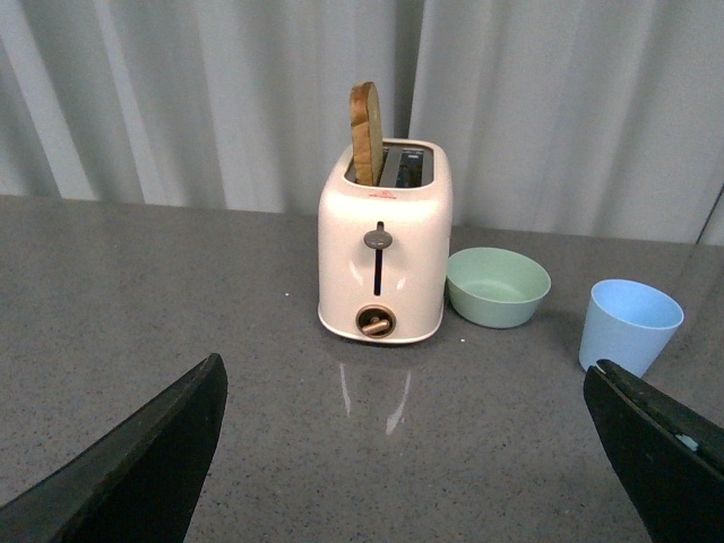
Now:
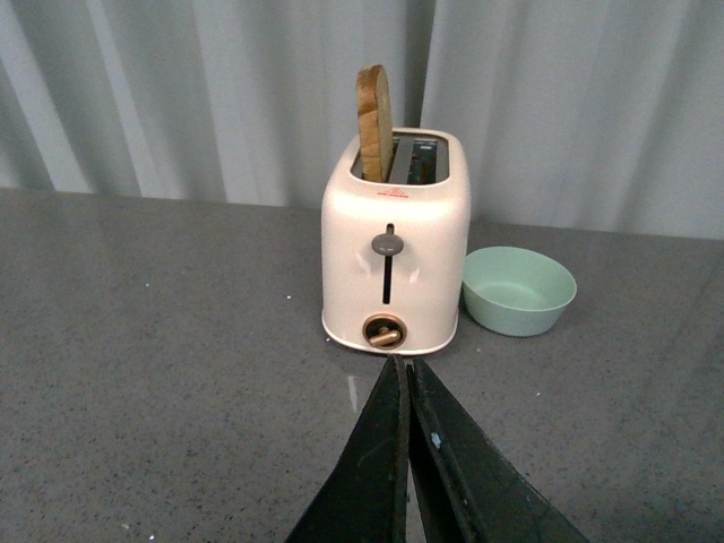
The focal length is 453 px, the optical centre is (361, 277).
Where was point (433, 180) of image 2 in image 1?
[419, 184]
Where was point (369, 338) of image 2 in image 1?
[361, 327]
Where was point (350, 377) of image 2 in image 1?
[344, 364]
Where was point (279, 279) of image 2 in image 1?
[278, 279]
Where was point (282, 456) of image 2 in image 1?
[283, 431]
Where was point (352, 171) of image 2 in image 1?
[346, 176]
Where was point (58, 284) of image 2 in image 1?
[69, 283]
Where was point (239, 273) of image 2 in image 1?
[240, 273]
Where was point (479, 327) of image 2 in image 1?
[462, 320]
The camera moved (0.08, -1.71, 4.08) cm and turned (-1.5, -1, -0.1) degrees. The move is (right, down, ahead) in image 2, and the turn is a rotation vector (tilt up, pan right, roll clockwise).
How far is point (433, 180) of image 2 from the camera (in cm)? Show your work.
Same point in image 1: (419, 184)
Lens distortion: small
With the camera's turn undone = (419, 184) rotated by (1.5, 1, 0.1) degrees = (428, 171)
Shift in y = 171 − 180 = -9 px, too small to triangulate
Estimated depth ≈ 39.5 cm
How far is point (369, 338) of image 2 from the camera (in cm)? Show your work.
Same point in image 1: (361, 327)
Lens distortion: small
With the camera's turn undone = (361, 327) rotated by (1.5, 1, 0.1) degrees = (369, 315)
Shift in y = 315 − 338 = -23 px
Pixels from centre = 315 − 277 = 38 px
Depth = (focal length × move down − pixels from centre × move ahead) / shift = (453 × (-1.71) − 38 × 4.08) / (-23) = (-774.63 − 155.04) / (-23) = -929.67 / (-23) = 40.4 cm
